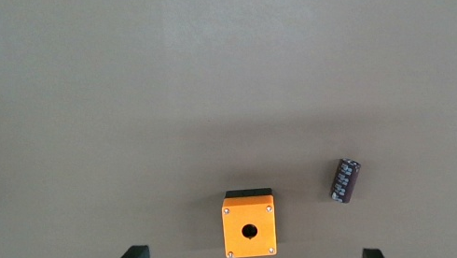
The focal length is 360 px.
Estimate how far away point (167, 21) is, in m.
0.50
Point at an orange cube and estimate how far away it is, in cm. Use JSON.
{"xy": [249, 226], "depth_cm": 51.6}
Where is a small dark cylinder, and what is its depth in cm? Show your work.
Pixel: (345, 181)
Endpoints: (337, 201), (351, 160)
Size in pixels = √((351 − 337)² + (201 − 160)²) = 43 px
True size ≈ 6.6 cm
Distance from the camera = focal length × true size ÷ size in pixels = 360 × 6.6 ÷ 43 = 55.3 cm
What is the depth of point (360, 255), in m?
0.59
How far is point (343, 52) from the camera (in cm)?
52.8
